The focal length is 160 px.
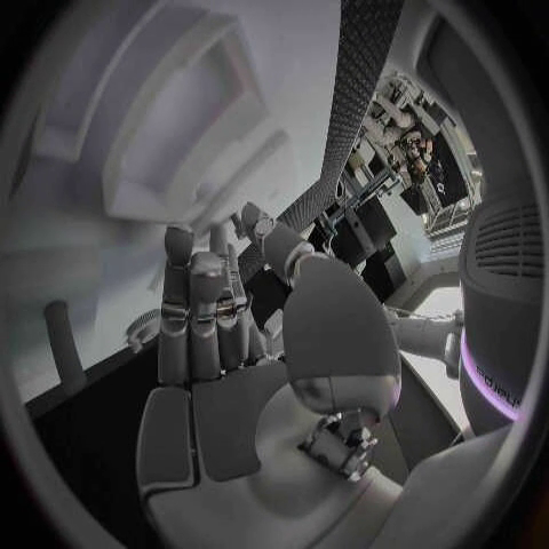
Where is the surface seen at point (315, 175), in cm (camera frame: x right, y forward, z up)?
(7.1, 21.8, 12.4)

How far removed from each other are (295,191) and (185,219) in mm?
171

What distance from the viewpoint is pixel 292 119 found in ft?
0.299

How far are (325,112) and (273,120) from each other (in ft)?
0.196

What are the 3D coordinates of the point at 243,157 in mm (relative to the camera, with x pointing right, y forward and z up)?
(-19, 94, 64)

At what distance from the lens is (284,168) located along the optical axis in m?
0.141

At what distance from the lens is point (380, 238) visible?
98.4 centimetres

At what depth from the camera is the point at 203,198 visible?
100mm

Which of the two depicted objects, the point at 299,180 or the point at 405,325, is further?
the point at 405,325

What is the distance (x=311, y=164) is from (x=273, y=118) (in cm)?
11.3

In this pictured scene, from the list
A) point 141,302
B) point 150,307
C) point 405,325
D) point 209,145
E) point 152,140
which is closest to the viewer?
point 152,140

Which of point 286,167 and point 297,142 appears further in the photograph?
point 286,167

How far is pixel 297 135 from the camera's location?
0.111 meters

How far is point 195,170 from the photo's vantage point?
75mm

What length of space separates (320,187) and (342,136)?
13.2cm

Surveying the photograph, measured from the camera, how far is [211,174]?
87 mm

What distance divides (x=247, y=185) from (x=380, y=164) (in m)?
1.441

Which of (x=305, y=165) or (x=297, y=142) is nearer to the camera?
(x=297, y=142)

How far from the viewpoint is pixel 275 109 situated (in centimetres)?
7.5

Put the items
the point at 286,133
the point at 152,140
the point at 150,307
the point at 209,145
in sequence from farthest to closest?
the point at 150,307 → the point at 286,133 → the point at 209,145 → the point at 152,140

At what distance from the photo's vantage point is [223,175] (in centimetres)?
9.6

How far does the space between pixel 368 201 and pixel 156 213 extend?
52.59 inches

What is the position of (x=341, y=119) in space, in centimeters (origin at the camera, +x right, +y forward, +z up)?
(8.1, 12.9, 14.0)
